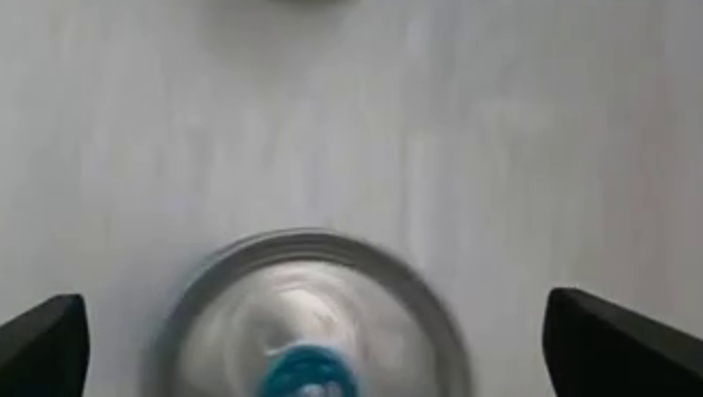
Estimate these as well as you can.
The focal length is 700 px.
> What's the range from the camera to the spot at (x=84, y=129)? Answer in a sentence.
The distance between the lens and the spot at (x=84, y=129) is 233 mm.
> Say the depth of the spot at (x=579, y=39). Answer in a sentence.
Judging by eye, the spot at (x=579, y=39) is 280 mm from the camera.
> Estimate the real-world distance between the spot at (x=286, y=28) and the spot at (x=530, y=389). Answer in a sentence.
A string stretched from the spot at (x=286, y=28) to the spot at (x=530, y=389) would measure 157 mm.
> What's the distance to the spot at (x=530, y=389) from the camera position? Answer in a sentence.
Relative to the camera, the spot at (x=530, y=389) sits at a depth of 259 mm.
